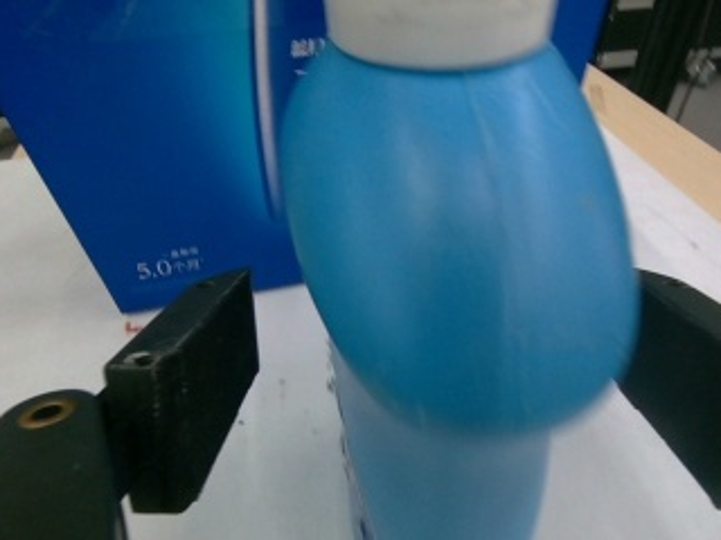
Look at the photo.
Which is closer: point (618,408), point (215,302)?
point (215,302)
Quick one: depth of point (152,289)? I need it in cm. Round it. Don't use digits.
twenty-six centimetres
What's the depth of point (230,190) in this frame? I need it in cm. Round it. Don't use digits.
twenty-three centimetres
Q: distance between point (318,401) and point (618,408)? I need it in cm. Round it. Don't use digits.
thirteen centimetres
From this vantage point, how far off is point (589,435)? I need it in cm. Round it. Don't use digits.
twenty centimetres
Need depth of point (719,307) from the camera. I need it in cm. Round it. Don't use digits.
eight centimetres
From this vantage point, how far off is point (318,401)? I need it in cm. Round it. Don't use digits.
twenty-three centimetres
